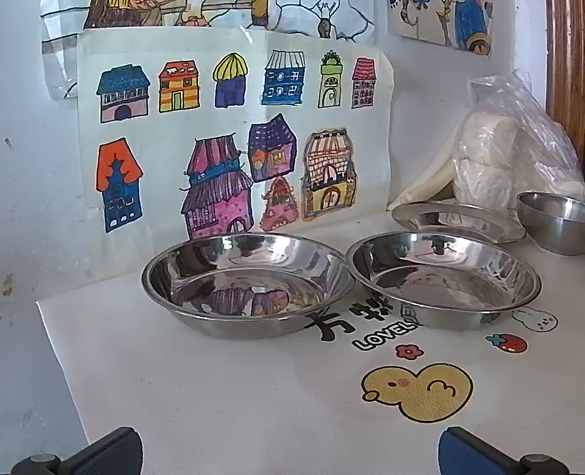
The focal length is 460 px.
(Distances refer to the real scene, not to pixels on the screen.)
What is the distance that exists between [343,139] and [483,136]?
0.19 m

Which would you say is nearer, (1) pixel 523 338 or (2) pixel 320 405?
(2) pixel 320 405

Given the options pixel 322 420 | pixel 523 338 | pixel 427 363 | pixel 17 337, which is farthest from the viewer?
pixel 17 337

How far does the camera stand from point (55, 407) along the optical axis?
0.40 meters

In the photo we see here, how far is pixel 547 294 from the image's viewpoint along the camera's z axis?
0.38 metres

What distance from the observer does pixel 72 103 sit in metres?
0.35

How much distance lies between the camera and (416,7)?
55.4 centimetres

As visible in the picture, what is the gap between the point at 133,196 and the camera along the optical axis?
40.4 cm

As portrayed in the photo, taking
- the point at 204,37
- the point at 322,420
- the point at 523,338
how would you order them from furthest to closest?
the point at 204,37 → the point at 523,338 → the point at 322,420

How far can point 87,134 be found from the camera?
0.36 m

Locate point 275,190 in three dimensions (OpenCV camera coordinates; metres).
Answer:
(-0.018, -0.051, 0.495)

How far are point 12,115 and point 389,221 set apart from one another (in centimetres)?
42.0

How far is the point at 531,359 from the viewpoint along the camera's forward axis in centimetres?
28.6

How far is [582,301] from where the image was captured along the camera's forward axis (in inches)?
14.56

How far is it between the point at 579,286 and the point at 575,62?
458 millimetres

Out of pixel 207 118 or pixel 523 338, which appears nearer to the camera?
pixel 523 338

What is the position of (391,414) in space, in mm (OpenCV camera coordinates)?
(56, 98, 241)

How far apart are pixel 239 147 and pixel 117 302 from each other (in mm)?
197

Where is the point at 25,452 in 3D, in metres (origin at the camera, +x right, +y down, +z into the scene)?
(-0.280, 0.210, 0.380)

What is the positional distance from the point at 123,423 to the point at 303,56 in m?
0.40

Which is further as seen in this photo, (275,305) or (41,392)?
(41,392)

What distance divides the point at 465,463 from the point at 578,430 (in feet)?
0.55

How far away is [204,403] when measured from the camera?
252 mm
